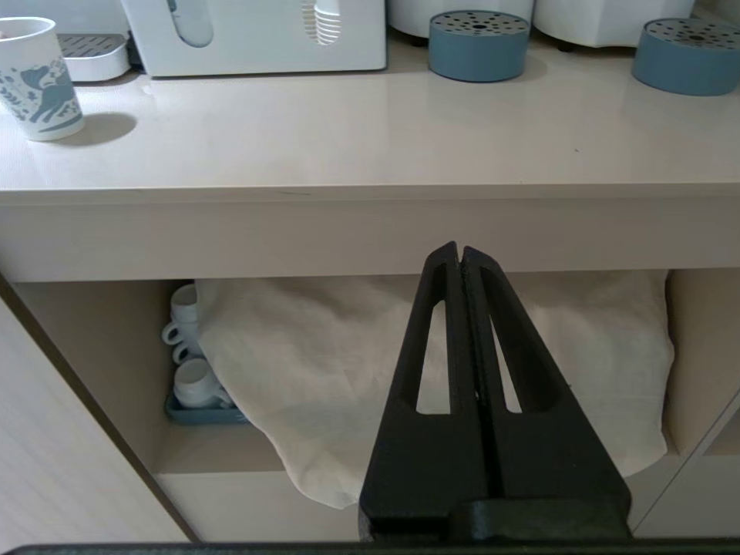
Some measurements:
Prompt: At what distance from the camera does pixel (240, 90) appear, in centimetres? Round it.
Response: Pixel (240, 90) sits about 57 cm away.

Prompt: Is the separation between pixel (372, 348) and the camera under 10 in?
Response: no

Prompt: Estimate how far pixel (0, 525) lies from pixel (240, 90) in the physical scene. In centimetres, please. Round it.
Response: ~79 cm

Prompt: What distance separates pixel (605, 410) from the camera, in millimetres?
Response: I'd estimate 714 mm.

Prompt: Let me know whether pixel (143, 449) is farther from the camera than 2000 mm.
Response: no

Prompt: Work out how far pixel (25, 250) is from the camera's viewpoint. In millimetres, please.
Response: It's about 476 mm away.

